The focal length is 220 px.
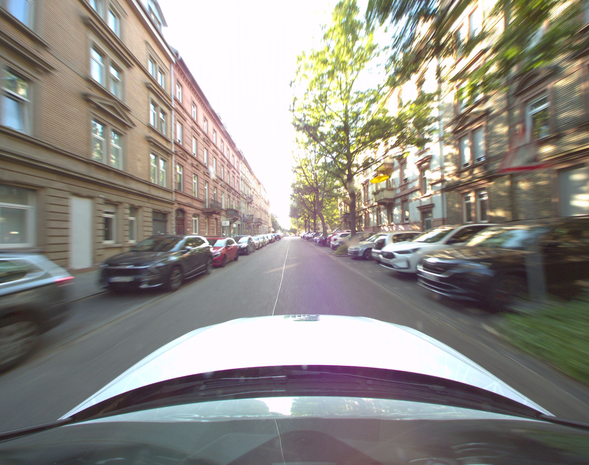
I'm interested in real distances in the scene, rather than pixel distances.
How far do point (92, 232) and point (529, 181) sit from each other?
2001 centimetres

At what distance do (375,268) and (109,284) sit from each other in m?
8.55

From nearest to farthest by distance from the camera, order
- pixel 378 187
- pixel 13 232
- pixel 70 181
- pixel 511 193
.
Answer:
pixel 13 232
pixel 70 181
pixel 511 193
pixel 378 187

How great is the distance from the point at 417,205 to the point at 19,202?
76.0ft

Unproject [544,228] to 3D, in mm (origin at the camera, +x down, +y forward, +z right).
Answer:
(-46, 3919, 4379)

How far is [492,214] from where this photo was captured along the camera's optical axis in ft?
39.4

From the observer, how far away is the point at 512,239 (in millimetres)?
5290

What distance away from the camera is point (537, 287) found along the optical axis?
145 inches

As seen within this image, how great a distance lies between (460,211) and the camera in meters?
14.3

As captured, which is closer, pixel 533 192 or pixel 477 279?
pixel 477 279

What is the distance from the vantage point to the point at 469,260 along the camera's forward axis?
13.1ft

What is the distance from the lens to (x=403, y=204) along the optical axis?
22055 mm

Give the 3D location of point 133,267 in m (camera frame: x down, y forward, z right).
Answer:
(0.92, 5.70, -4.26)

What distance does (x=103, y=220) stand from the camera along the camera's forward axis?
403 inches

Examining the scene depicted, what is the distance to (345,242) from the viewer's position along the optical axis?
16.4 metres

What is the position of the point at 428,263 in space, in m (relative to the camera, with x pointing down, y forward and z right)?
(0.67, 4.69, 2.75)

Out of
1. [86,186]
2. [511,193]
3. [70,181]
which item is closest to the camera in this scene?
[70,181]

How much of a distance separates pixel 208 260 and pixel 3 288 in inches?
247

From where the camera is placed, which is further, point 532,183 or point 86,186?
point 532,183

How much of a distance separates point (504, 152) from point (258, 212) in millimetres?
57772

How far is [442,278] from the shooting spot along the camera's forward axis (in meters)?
4.30

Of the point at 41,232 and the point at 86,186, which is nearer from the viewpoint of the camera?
the point at 41,232

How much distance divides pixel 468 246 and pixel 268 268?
24.3 ft
